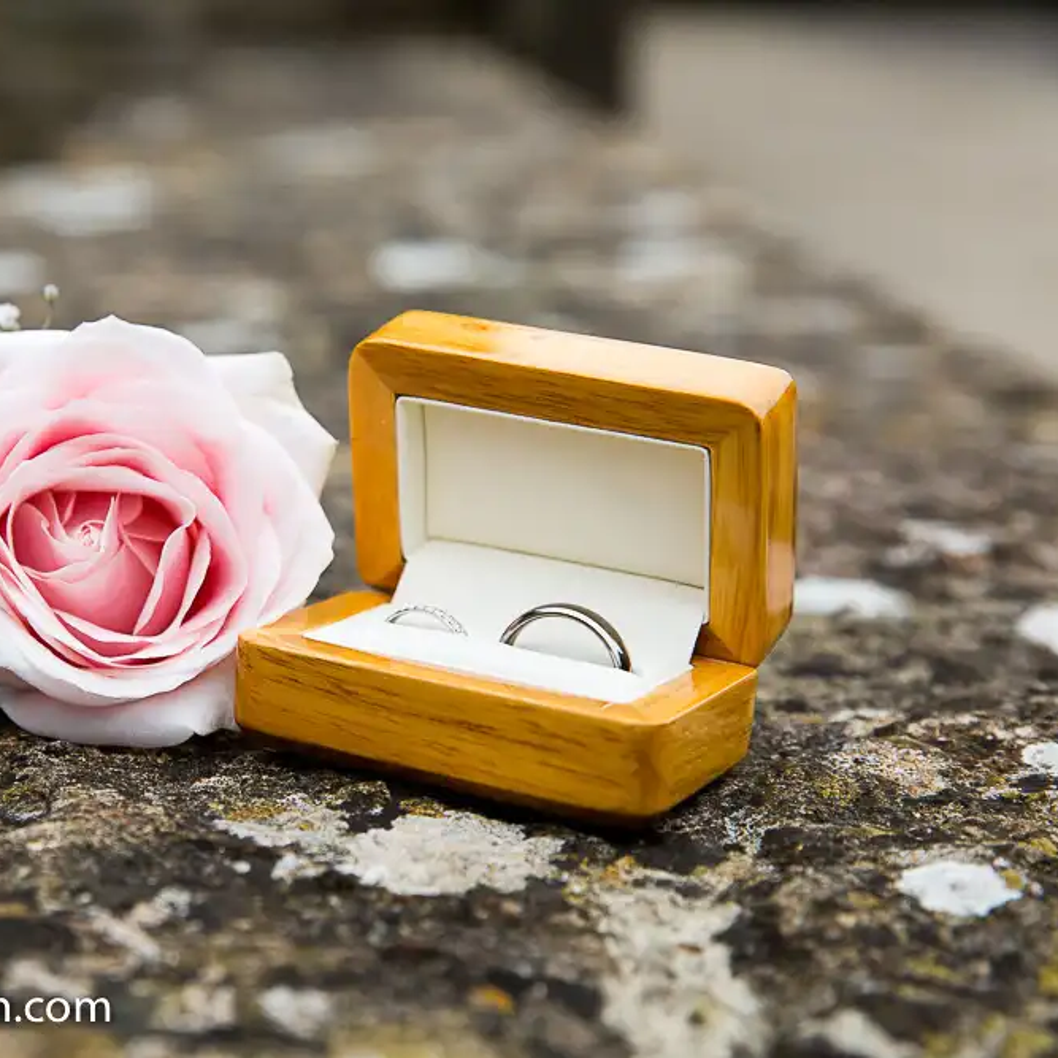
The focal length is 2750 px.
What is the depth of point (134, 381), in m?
0.456
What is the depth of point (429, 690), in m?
0.438
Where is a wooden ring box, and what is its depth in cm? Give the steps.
Position in the image: (532, 532)
Opposite edges: (289, 741), (793, 384)
Span in pixels = sqrt((793 - 289)^2 + (741 - 384)^2) = 618 px
Physical span: about 10.2 cm
Depth = focal length * physical span / span in pixels = 2750 * 10.2 / 618 = 45.4 cm
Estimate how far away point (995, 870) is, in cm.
42.9
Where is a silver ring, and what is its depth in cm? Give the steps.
Position in the image: (579, 619)
Opposite edges: (516, 617), (628, 647)
Span in pixels = sqrt((628 - 516)^2 + (647 - 617)^2) = 116 px
Physical span: about 1.9 cm
Depth = focal length * physical span / span in pixels = 2750 * 1.9 / 116 = 45.0 cm
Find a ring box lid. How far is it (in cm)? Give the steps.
Position in the image: (584, 475)
Opposite edges: (349, 402), (793, 522)
Span in pixels = sqrt((793 - 349)^2 + (522 - 402)^2) = 460 px
Physical span: about 7.7 cm
Depth = focal length * physical span / span in pixels = 2750 * 7.7 / 460 = 46.0 cm
